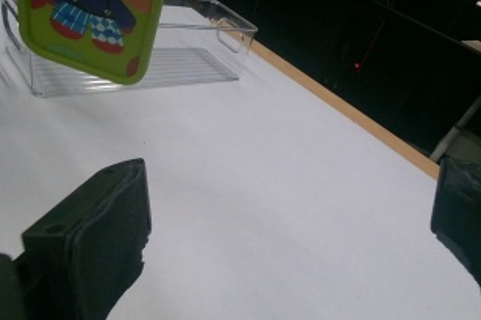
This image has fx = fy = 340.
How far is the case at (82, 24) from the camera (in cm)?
19.6
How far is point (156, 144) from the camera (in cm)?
30.5
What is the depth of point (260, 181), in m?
0.312
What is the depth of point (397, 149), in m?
0.515
